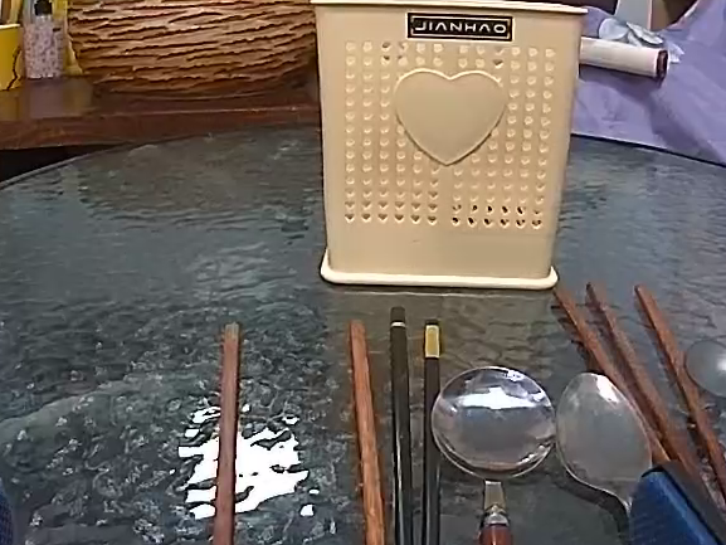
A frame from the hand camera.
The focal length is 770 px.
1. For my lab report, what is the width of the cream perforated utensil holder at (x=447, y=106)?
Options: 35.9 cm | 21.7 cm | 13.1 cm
13.1 cm
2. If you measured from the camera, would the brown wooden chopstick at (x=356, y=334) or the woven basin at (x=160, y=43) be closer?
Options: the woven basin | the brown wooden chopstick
the brown wooden chopstick
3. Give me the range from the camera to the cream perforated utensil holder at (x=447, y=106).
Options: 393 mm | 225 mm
393 mm
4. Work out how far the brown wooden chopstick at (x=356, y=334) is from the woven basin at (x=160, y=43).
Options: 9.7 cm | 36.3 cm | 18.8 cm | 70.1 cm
70.1 cm
